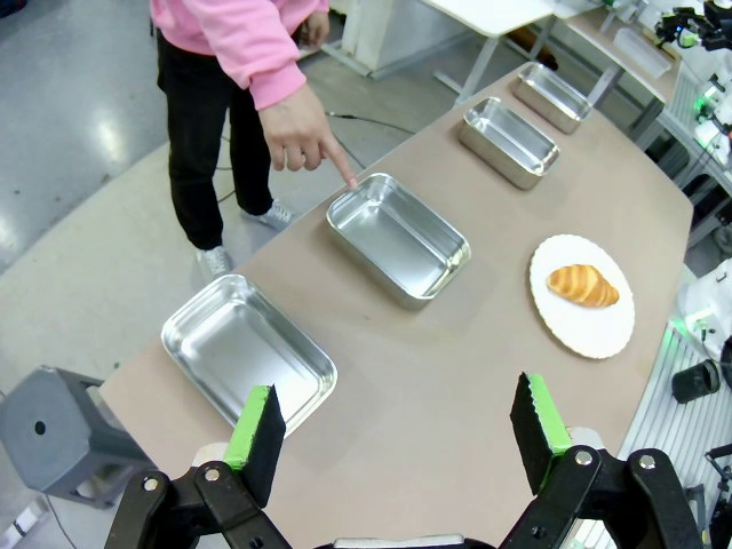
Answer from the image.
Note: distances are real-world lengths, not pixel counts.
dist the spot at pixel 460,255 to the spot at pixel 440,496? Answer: It comes to 0.323 meters.
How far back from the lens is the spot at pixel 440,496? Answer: I'd estimate 0.454 meters.
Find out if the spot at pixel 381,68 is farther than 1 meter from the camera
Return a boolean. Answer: True
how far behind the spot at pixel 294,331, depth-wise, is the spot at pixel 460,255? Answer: Approximately 0.106 meters.
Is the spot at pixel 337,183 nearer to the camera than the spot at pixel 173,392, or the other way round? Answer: The spot at pixel 173,392, I think.
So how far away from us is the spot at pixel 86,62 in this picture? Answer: Approximately 1.854 meters.
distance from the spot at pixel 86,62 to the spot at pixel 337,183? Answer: They're about 1.818 meters apart.
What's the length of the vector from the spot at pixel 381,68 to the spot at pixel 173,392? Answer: Roughly 2.150 meters.
